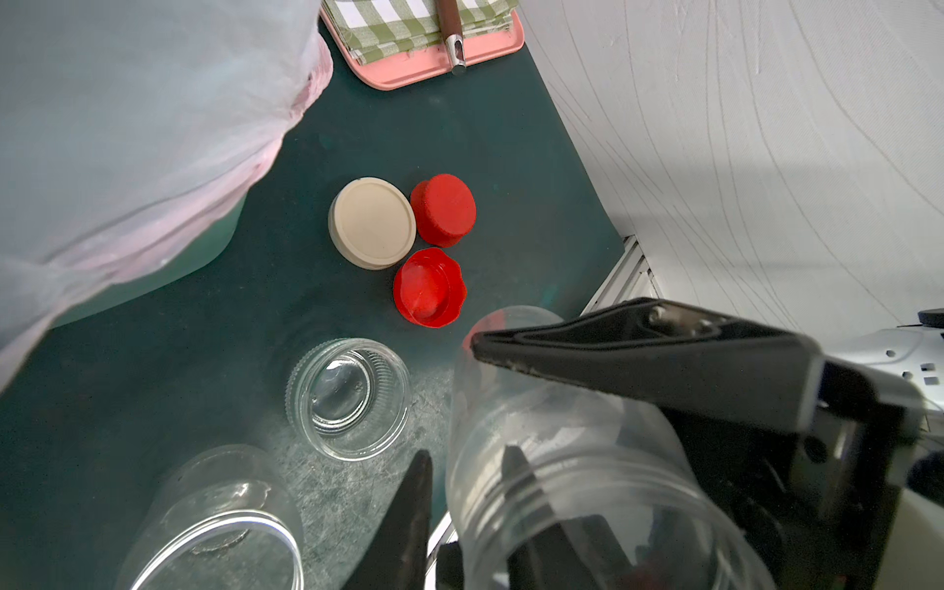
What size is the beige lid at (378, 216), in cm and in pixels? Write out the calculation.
True size ~ 8.0 cm
Edge pixels: (341, 254), (402, 194)
Apparent size = sqrt((402 - 341)**2 + (254 - 194)**2) = 86 px
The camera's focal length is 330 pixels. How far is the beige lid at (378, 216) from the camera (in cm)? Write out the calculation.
Distance from the camera = focal length * true size / apparent size = 330 * 8.0 / 86 = 30.7 cm
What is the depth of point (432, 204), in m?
0.333
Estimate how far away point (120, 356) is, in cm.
21.0
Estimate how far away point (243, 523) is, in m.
0.142
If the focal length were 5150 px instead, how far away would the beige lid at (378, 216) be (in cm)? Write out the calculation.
Distance from the camera = focal length * true size / apparent size = 5150 * 8.0 / 86 = 479.1 cm
